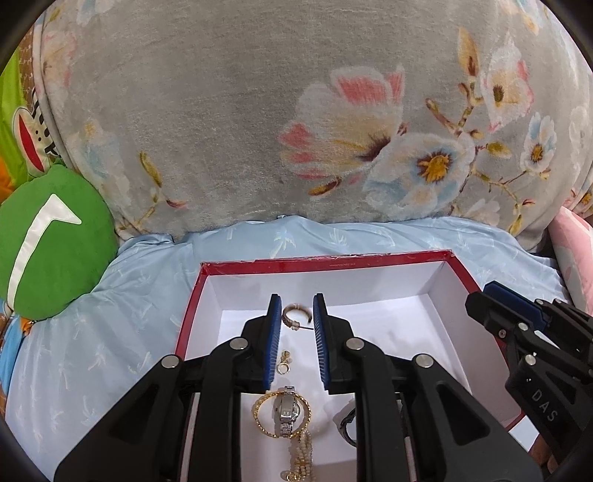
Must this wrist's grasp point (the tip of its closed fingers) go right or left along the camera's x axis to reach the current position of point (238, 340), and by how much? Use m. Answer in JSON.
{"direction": "left", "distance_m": 0.022}

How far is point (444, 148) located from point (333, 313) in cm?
31.6

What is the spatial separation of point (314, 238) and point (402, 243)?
147 mm

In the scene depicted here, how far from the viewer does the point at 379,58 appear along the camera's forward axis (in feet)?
0.658

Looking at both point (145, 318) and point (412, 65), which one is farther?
point (145, 318)

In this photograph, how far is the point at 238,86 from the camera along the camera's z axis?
0.234 m

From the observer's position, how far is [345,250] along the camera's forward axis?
0.339m

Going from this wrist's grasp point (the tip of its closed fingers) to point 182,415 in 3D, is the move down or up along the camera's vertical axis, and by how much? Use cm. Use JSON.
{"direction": "down", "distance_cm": 2.2}

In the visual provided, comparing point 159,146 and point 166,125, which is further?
point 159,146

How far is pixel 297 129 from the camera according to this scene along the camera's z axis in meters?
0.284

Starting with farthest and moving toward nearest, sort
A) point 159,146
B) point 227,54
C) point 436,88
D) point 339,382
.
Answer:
1. point 159,146
2. point 436,88
3. point 227,54
4. point 339,382

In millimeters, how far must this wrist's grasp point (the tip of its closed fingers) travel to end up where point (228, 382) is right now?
75

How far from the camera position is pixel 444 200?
0.383 metres

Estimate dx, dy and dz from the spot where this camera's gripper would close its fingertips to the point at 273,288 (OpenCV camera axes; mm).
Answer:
(-28, 23, 142)

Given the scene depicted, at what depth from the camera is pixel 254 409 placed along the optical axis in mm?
190

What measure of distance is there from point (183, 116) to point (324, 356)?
0.326 m

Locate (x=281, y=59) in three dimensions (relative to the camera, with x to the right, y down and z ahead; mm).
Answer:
(-18, -216, 208)

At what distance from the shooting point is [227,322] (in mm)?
283

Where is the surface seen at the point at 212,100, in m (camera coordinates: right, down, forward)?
(-0.110, -0.184, 0.244)

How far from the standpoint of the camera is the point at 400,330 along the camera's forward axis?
0.884ft

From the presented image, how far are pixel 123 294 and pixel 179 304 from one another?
0.115 m

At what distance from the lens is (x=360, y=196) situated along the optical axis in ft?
1.244

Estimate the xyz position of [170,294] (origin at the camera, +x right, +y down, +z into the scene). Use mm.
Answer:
(-191, 82, 302)

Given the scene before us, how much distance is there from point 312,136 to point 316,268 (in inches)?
7.05

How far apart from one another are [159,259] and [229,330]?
0.622 ft

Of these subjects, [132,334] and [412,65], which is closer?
[412,65]

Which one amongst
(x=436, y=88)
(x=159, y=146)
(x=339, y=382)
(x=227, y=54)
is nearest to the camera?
(x=339, y=382)
